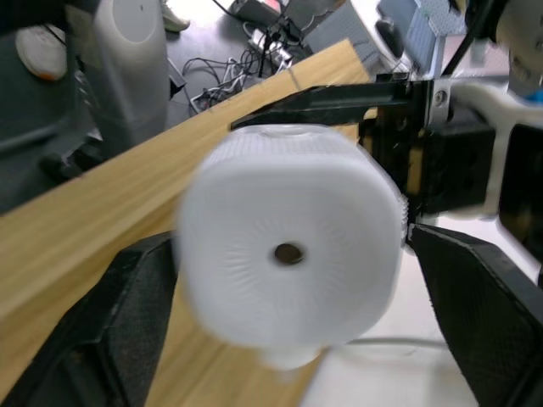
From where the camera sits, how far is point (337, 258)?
0.276ft

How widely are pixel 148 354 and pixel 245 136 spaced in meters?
0.060

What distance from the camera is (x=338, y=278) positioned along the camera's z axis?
0.086 metres

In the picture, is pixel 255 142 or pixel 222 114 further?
pixel 222 114

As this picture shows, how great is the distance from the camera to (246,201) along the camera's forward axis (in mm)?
76

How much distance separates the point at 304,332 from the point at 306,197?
0.041 meters

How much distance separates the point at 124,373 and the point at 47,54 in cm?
99.3

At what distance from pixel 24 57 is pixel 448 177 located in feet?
3.291

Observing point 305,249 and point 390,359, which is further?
point 390,359

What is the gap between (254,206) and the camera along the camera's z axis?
77 mm

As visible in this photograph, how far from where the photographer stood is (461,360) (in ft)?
0.253

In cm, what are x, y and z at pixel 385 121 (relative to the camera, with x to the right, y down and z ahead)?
(5.2, -3.8, 15.2)

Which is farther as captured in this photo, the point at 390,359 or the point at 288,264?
the point at 390,359

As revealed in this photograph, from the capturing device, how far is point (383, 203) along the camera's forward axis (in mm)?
76

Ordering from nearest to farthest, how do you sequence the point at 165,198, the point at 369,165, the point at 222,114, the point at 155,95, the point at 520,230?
the point at 369,165
the point at 520,230
the point at 165,198
the point at 222,114
the point at 155,95

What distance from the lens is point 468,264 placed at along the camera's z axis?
7.5 cm

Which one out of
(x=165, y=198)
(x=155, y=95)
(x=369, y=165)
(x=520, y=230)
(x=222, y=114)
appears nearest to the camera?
(x=369, y=165)

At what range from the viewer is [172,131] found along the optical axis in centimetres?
31.7

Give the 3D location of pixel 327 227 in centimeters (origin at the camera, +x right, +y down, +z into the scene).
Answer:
(1.3, 0.6, 8.0)

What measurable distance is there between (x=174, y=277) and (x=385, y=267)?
2.25 inches

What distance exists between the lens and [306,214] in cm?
7.9

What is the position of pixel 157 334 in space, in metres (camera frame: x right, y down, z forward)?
(-0.028, 0.032, 0.080)

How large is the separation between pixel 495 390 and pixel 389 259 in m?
0.033
